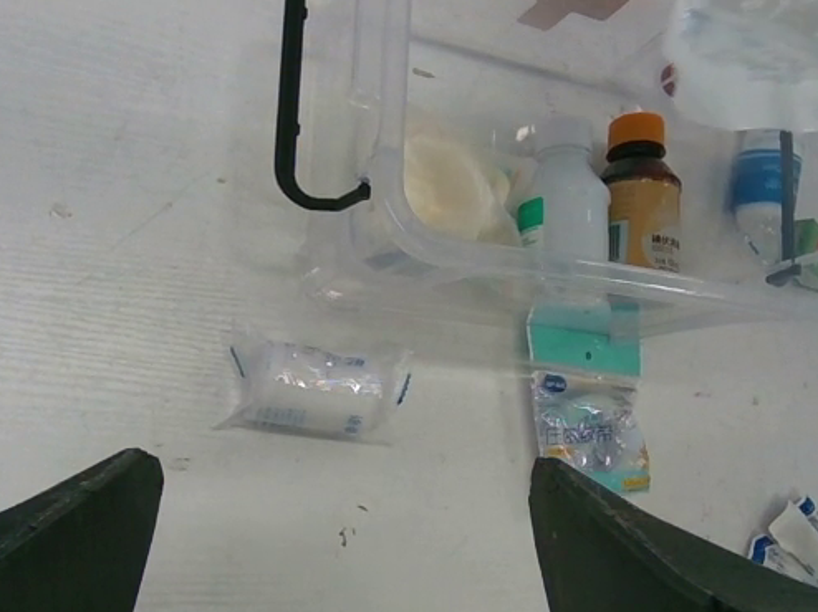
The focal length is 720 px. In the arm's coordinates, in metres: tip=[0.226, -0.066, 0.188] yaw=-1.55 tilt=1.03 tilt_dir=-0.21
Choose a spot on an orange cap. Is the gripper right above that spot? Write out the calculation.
Orange cap: pixel (639, 126)
Where the gripper would land: (212, 465)
Gap right in the image: about 0.211 m
Gap up in the image: about 0.178 m
Image right, in the arm's axes = (cos(yaw), sin(yaw)) = (cos(-1.55), sin(-1.55)) = (0.021, -1.000)
Image up, in the arm's axes = (-sin(yaw), cos(yaw)) = (1.000, 0.021)
Move = gap right * image right + gap up * image up = 0.211 * (0.021, -1.000) + 0.178 * (1.000, 0.021) = (0.182, -0.207) m
New position = tip + move = (0.226, -0.066) + (0.182, -0.207) = (0.408, -0.273) m
Distance to move = sqrt(0.182^2 + (-0.207)^2) = 0.276 m
Lined up (within 0.02 m)? 0.276 >= 0.02, so no
